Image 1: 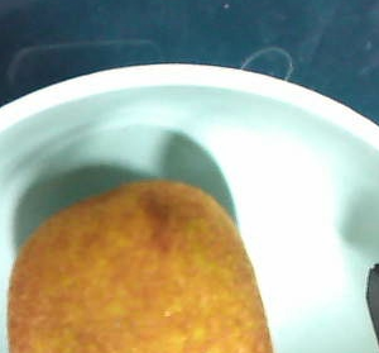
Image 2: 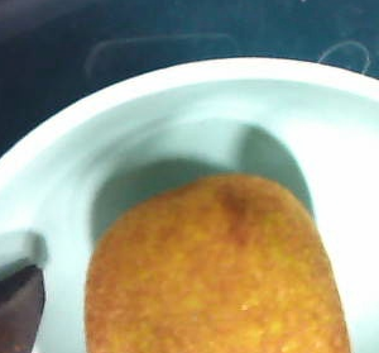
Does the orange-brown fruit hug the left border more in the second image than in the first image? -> no
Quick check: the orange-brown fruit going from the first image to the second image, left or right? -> right
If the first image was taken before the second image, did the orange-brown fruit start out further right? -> no
